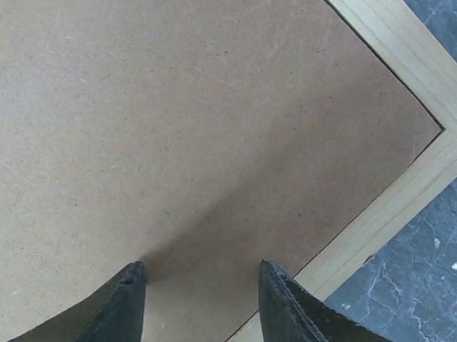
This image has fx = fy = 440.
Question: Measure the gap from the fingertips to the smooth fibreboard backing board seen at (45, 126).
A. 7.0cm
B. 2.2cm
C. 12.6cm
D. 3.9cm
Answer: A. 7.0cm

